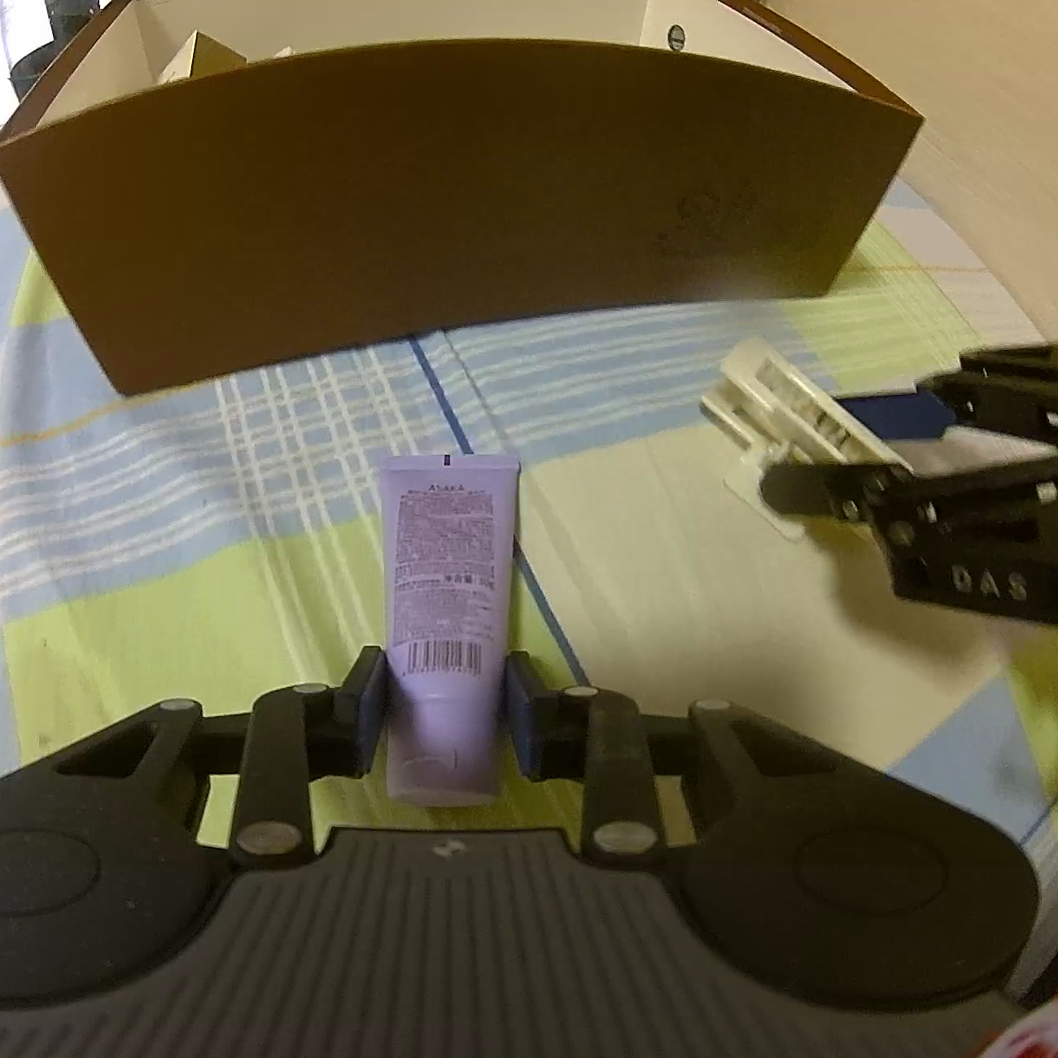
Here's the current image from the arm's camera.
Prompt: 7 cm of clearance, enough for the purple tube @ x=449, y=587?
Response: yes

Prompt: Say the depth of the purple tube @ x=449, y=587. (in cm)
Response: 16.0 cm

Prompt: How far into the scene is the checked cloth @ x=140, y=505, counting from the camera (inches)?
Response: 7.5 in

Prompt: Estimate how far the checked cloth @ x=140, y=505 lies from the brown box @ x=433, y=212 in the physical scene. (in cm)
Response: 13.8 cm

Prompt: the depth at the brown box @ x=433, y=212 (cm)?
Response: 17.6 cm

